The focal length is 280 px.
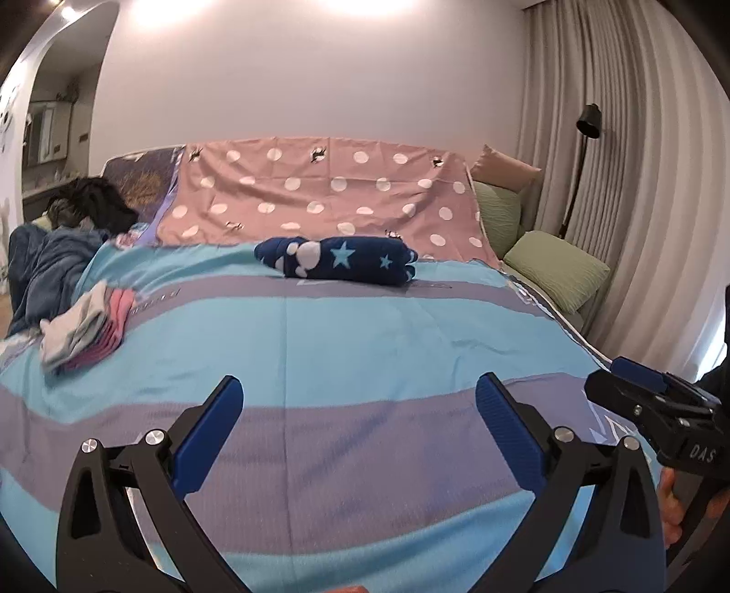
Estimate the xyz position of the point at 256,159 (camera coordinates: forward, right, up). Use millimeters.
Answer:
(1093, -468, 615)

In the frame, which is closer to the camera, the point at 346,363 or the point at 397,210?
the point at 346,363

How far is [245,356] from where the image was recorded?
33.2 centimetres

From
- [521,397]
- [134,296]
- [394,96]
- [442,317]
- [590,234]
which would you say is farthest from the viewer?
[394,96]

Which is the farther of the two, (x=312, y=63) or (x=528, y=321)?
(x=312, y=63)

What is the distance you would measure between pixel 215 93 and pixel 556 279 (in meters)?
1.852

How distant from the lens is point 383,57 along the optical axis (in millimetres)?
1093

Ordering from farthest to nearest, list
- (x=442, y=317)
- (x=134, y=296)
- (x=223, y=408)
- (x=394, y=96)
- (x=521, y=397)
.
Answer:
1. (x=394, y=96)
2. (x=134, y=296)
3. (x=442, y=317)
4. (x=521, y=397)
5. (x=223, y=408)

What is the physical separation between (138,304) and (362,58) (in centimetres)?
148.8

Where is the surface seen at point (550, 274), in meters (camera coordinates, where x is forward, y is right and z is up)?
(1.037, 0.832, 0.097)

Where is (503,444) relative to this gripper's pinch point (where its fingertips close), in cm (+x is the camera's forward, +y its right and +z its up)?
(-5.0, 5.0, -1.7)

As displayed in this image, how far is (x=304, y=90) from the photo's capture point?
3.624 feet

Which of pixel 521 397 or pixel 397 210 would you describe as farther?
pixel 397 210

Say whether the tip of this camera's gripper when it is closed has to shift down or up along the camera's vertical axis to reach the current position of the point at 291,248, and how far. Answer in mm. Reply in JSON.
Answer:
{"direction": "up", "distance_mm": 142}

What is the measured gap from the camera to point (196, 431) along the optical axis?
6.8cm

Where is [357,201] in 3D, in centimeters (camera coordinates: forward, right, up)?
(114.9, -1.6, 40.2)

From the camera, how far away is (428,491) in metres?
0.194

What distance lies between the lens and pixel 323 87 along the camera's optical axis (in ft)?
3.666

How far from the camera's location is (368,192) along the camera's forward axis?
1.176 meters

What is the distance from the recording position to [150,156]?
0.955m

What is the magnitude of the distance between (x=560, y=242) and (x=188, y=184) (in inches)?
68.65

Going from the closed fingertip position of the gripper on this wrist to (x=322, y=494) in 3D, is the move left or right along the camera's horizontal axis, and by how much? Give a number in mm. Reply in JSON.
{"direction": "left", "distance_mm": 31}

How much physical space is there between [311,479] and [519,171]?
1.656 meters

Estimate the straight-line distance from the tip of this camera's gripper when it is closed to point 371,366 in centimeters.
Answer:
22.2

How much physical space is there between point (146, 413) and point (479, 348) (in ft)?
1.522

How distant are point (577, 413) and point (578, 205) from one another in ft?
4.177

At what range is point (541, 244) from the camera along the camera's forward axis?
1177 millimetres
